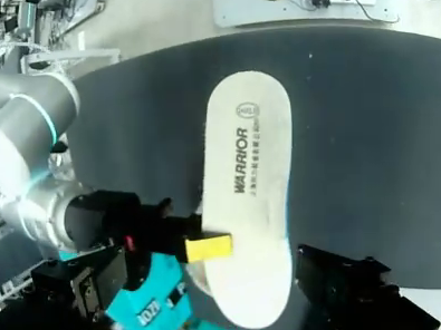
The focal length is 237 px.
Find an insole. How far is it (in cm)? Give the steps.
Pixel: (249, 184)
Edge pixels: (202, 200), (286, 199)
Apparent size = sqrt((286 - 202)^2 + (200 - 199)^2) = 84 px
True size ≈ 6.9 cm
Depth = focal length * true size / apparent size = 237 * 6.9 / 84 = 19.5 cm
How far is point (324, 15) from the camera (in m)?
0.693
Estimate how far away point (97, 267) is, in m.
0.077
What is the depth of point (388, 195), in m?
0.246
